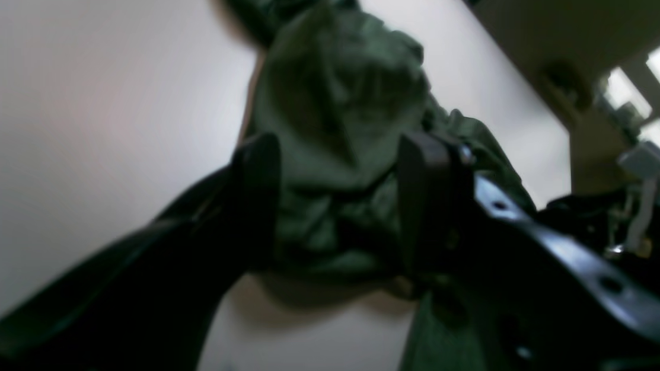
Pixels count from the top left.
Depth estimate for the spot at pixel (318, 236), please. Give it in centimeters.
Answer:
19.8 cm
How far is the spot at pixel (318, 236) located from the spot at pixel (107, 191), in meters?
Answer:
0.109 m
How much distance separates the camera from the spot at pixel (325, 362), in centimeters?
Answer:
17.0 cm
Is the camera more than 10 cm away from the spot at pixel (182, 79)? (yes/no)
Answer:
yes
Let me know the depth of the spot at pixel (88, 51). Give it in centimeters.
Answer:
18.1 cm
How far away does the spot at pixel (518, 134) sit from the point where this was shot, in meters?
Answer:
0.567 m
